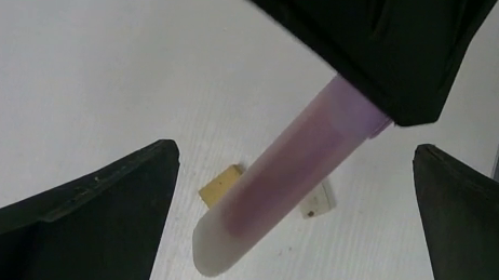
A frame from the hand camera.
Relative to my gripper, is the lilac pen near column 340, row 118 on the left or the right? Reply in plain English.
In this image, the lilac pen near column 340, row 118 sits on the gripper's right.

